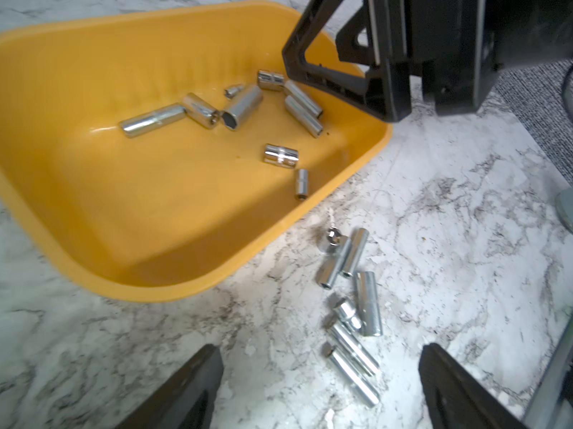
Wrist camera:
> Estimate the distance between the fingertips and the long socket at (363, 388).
98 millimeters
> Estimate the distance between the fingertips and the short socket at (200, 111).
191 millimeters
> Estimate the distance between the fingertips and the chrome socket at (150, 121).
192 millimeters
